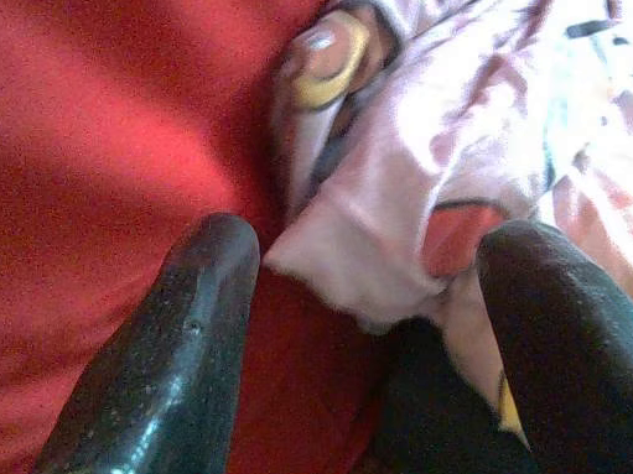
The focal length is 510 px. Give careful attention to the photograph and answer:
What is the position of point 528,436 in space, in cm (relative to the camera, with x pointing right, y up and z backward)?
(3.5, -3.3, -8.3)

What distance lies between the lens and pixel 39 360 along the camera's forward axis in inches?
8.71

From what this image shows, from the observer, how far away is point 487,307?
102 mm

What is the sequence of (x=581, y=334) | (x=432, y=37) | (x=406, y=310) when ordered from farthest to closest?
(x=406, y=310), (x=432, y=37), (x=581, y=334)

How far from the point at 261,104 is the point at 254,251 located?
0.163 m

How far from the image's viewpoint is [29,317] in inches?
7.91

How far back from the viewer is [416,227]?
0.274 meters

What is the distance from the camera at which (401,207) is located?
26.7 cm

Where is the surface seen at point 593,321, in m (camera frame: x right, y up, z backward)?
(0.036, -0.011, -0.064)

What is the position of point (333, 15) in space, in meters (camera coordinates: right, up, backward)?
(0.008, 0.110, -0.242)

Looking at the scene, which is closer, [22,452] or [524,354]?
[524,354]

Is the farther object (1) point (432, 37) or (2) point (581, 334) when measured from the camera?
(1) point (432, 37)

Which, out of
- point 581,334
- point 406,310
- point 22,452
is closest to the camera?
point 581,334

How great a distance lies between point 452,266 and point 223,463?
24.2cm

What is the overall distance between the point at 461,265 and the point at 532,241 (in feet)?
0.717

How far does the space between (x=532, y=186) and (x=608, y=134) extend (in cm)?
8.8

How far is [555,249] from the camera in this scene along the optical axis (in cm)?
8.2

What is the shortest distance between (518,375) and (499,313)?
0.012 metres

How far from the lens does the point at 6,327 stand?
196 millimetres

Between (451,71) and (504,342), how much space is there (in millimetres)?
221

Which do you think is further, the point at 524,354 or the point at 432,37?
the point at 432,37

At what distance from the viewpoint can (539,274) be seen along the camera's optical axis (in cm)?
7.9

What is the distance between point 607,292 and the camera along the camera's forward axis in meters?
0.068
